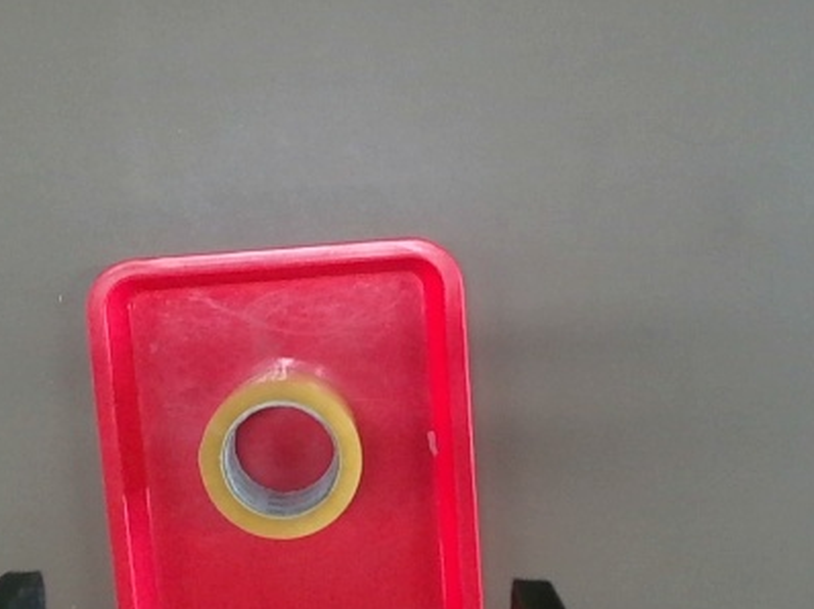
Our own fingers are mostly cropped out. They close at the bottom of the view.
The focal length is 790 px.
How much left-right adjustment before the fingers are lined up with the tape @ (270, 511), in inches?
left 1.3 in
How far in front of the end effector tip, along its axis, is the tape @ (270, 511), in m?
around 0.384 m
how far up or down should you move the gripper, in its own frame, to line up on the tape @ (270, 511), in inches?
down 5.1 in
